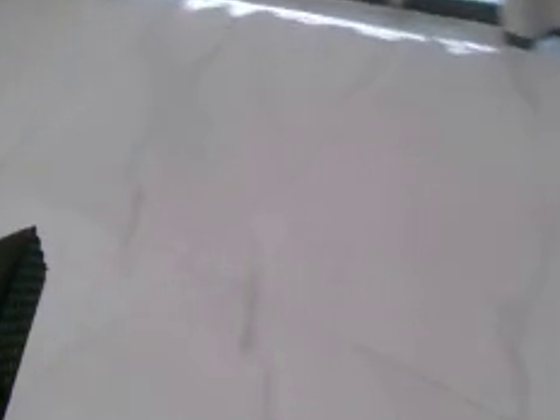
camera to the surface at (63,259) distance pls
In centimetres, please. 142.5 cm
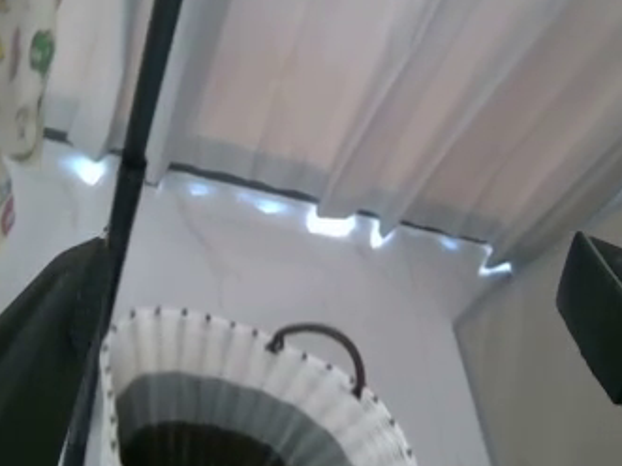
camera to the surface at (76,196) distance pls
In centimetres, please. 144.8 cm
